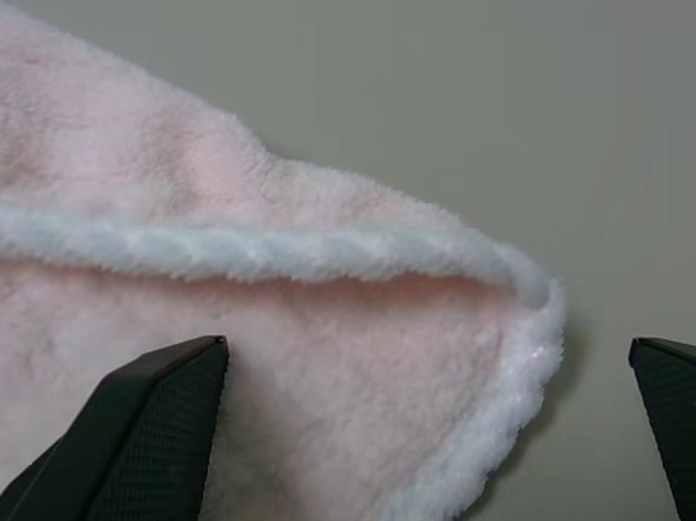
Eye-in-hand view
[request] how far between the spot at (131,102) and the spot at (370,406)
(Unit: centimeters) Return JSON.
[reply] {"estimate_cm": 7.5}
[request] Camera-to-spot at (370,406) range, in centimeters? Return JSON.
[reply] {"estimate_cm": 10.0}
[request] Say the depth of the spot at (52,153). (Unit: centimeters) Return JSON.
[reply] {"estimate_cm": 11.3}
